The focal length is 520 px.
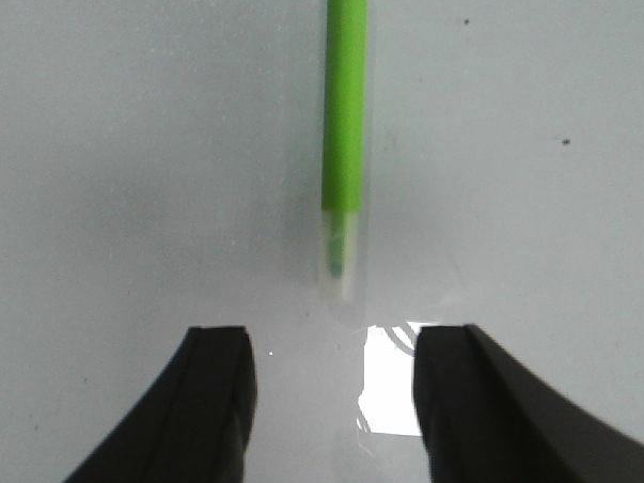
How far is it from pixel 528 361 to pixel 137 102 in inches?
7.61

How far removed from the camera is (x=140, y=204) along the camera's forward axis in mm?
218

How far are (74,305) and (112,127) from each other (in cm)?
7.5

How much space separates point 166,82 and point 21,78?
0.193 feet

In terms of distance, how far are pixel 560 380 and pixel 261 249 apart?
13.5 centimetres

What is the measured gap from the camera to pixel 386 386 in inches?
8.73

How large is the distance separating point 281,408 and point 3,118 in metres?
0.17

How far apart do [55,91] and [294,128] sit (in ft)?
0.33

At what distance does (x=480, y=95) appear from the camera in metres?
0.21

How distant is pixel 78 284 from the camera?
0.22 metres

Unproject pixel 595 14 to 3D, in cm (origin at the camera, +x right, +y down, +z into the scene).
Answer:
(11.1, -9.2, 21.3)

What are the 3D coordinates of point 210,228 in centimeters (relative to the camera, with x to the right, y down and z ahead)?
(-4.6, -0.6, 21.8)

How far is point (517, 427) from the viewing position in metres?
0.08

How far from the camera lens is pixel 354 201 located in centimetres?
21.6

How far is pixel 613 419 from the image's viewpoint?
0.22 m

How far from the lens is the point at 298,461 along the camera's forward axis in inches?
8.82

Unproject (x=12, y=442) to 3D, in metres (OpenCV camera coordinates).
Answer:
(-0.129, 0.084, 0.224)

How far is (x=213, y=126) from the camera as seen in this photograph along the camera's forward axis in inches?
8.50
